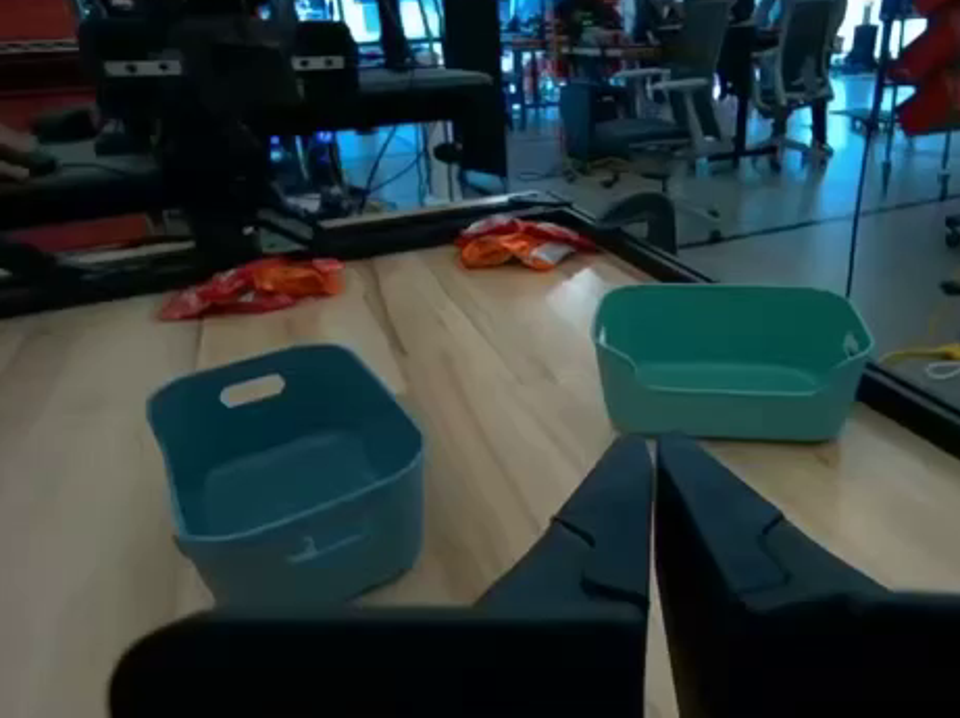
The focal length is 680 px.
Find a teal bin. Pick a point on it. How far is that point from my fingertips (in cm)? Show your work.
Where the fingertips would meet: at (634, 464), depth ≈ 10.9 cm
Teal bin: at (731, 361), depth ≈ 45.8 cm
Forward = object depth − fingertip depth = 45.8 − 10.9 = 34.9 cm
Right of the fingertips ≈ 10.0 cm
Down from the fingertips ≈ -1.0 cm
Distance = √(forward² + right² + down²) = √(34.9² + 10.0² + (-1.0)²) = 36.3 cm
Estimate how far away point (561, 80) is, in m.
4.041
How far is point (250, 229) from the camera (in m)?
0.672
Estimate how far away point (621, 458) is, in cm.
9.6
